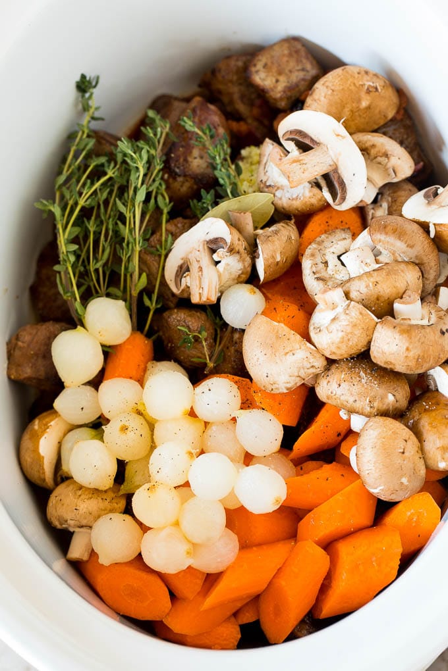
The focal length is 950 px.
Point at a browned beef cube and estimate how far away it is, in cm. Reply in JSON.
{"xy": [284, 72], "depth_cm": 46.0}
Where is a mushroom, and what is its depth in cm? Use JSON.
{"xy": [321, 158], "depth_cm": 42.7}
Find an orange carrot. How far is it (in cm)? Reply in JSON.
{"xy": [293, 591], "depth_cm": 39.2}
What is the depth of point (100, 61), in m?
0.456
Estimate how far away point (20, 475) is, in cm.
42.6
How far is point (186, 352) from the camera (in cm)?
44.2
